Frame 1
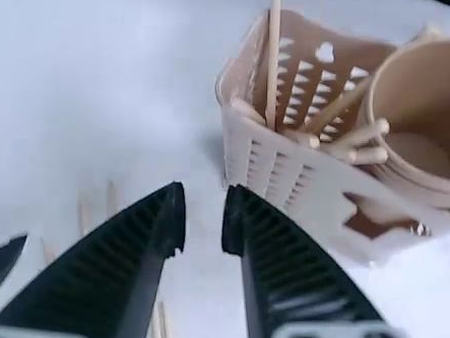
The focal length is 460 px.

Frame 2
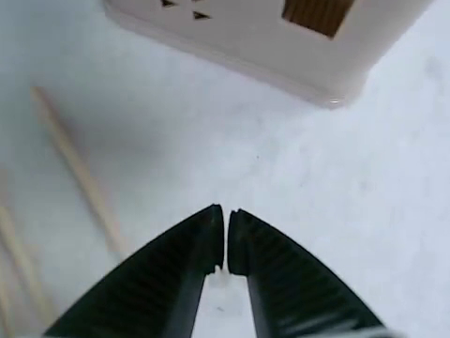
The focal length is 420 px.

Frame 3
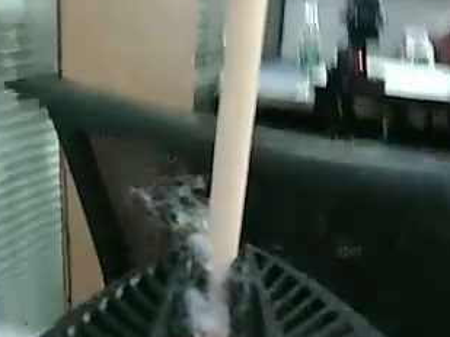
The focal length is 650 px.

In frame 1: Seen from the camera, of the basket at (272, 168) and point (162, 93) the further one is point (162, 93).
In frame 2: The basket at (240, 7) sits 17.3cm from the camera.
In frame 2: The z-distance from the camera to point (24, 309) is 19.2cm.
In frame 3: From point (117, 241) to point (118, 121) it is 14.8cm.
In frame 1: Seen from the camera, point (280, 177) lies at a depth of 26.4cm.
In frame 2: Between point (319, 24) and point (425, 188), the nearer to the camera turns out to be point (319, 24).
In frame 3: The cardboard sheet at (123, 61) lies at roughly 125.5cm from the camera.
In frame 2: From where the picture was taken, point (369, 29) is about 15.4cm away.
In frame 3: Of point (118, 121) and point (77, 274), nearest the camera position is point (118, 121).
